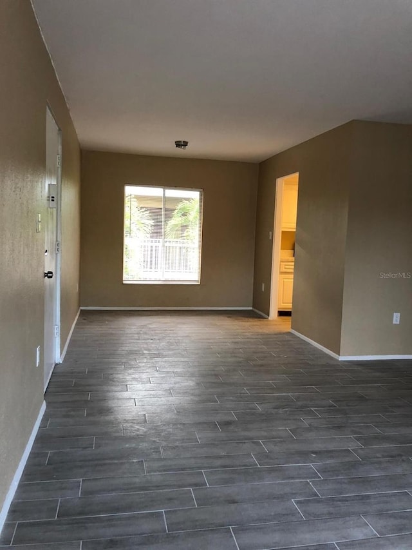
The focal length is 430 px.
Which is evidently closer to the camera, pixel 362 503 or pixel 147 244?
pixel 362 503

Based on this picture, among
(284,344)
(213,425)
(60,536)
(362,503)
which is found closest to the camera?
(60,536)

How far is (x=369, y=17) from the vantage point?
7.51 feet

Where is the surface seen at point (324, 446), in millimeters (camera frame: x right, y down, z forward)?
(700, 1015, 2576)

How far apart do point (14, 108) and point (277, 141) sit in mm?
3963

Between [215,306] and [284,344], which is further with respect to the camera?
[215,306]

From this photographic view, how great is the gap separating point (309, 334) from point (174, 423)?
270 cm

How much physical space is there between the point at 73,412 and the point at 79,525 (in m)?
1.16

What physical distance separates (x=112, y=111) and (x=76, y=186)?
4.74ft

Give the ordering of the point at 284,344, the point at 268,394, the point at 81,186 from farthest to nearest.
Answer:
the point at 81,186, the point at 284,344, the point at 268,394

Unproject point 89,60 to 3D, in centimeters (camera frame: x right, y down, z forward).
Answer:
(-81, -149, 301)

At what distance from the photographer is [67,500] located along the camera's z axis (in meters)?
1.97

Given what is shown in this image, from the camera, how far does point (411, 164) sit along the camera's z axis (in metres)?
4.40

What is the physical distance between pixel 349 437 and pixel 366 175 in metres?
2.65

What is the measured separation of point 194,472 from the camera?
2248 millimetres

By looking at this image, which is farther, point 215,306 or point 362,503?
point 215,306

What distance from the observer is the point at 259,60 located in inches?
114

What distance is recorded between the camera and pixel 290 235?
290 inches

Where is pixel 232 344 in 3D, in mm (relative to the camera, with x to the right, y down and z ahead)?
(301, 784, 4898)

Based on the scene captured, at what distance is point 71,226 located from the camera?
16.0 ft

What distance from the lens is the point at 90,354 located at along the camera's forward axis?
4281mm

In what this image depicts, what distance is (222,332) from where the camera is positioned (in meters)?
5.51

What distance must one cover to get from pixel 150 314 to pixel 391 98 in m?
4.26
